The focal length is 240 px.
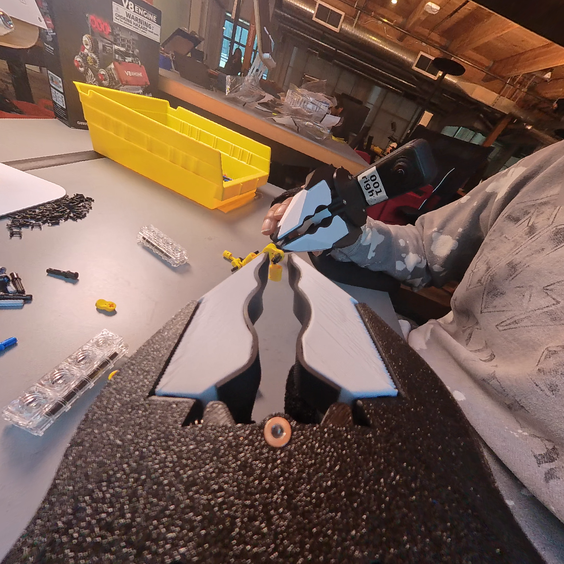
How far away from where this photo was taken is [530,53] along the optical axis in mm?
4148

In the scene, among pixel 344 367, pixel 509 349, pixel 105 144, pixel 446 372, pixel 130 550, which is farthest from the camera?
pixel 105 144

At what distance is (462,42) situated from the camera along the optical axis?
472.5 centimetres

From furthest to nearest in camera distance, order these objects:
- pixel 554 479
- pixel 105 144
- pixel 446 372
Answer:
pixel 105 144 → pixel 446 372 → pixel 554 479

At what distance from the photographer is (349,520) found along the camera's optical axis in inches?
1.59

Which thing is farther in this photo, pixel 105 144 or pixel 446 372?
pixel 105 144

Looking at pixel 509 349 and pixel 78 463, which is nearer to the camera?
pixel 78 463

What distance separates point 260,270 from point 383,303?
1.070ft

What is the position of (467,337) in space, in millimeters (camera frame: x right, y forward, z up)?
(211, 269, -63)

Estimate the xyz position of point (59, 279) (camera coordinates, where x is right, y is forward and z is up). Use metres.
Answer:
(-0.207, 0.220, 0.002)

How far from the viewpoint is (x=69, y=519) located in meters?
0.04

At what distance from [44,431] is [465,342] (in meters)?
0.37

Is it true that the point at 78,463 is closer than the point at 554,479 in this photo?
Yes

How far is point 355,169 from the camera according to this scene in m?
0.64

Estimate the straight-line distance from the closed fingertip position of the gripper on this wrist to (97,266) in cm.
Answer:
21.4

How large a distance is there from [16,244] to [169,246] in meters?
0.14

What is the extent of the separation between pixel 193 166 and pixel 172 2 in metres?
5.19

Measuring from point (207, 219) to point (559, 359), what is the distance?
1.413 feet

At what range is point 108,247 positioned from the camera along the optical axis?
272 mm

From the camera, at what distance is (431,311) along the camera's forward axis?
19.67 inches

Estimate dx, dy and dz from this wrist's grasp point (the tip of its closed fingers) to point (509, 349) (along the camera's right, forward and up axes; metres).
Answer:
(0.207, 0.063, -0.076)

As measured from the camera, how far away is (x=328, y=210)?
276mm

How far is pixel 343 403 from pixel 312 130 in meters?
0.75

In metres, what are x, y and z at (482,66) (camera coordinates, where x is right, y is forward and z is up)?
(4.205, 4.956, 4.507)

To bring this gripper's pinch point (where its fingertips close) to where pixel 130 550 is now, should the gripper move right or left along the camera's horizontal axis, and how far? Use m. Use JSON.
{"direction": "left", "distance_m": 0.024}

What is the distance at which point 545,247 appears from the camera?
22.1cm

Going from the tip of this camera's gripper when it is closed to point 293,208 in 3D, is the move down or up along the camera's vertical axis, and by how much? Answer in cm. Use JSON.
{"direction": "up", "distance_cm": 5.3}
